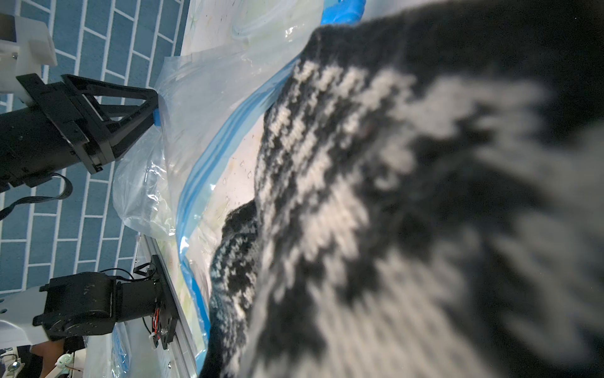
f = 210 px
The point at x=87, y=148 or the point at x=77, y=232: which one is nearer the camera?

the point at x=87, y=148

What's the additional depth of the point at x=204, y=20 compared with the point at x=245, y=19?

4.4in

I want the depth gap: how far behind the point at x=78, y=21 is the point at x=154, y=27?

2.9in

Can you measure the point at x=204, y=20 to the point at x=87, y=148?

13.1in

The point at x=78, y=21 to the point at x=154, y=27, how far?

5.1in

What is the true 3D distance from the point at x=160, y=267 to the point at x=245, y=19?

17.8in

